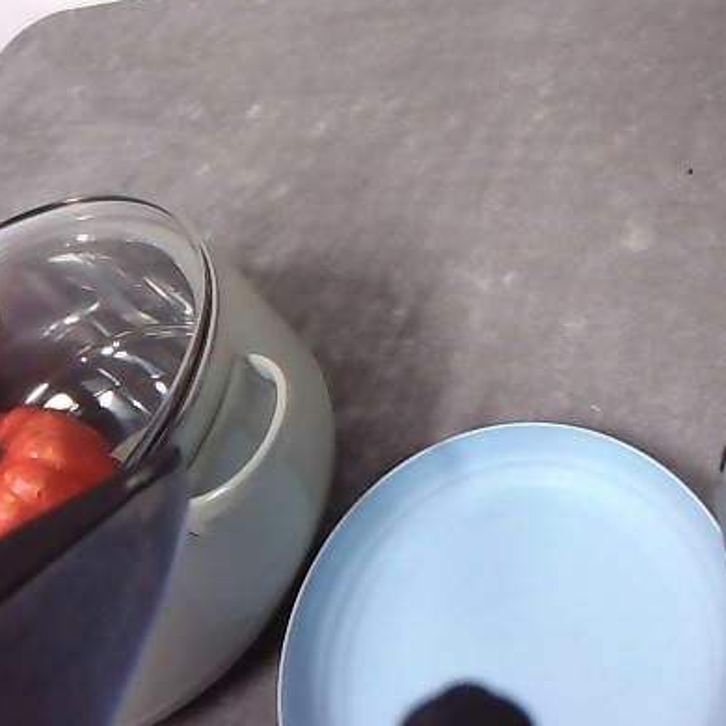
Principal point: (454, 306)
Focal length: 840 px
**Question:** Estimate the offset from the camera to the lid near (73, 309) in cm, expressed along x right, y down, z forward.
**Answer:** [-20.4, 0.2, 45.2]

